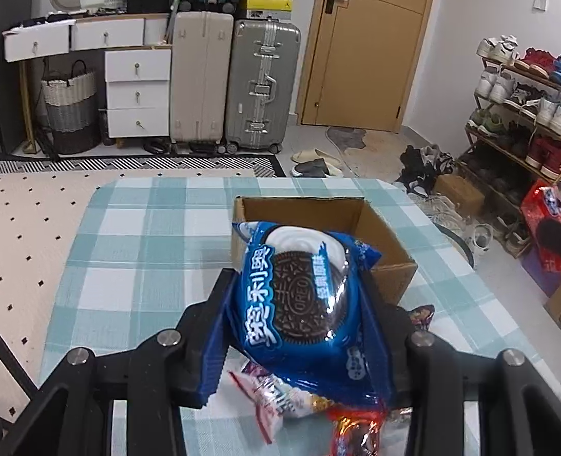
What's the straight distance from point 256,118 over to the red packet at 354,441? Tell me briefly.

approx 1621 millimetres

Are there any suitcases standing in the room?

Yes, there are.

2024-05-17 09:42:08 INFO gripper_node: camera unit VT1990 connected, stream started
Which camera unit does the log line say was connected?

The log line says camera unit VT1990 was connected.

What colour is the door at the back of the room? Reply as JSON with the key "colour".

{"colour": "brown"}

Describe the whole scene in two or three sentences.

A black gripper holds a shiny blue packet above a table with a checked cloth, where an open cardboard box and some other packets sit. Behind the table are two suitcases, a white set of drawers and a wooden door. Shoes fill a rack on the right, and more lie on the floor.

